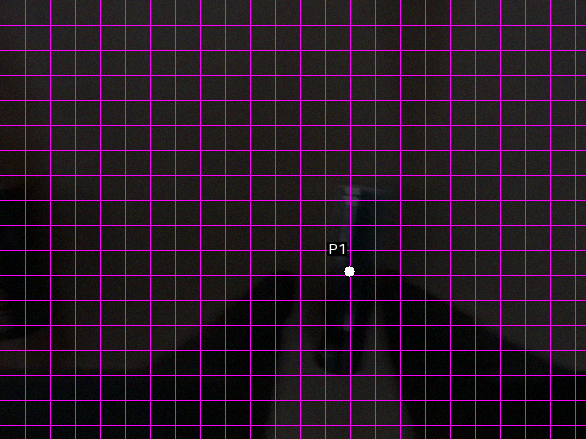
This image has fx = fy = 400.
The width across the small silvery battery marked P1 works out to 0.5 in.
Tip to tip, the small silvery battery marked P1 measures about 1.8 in.
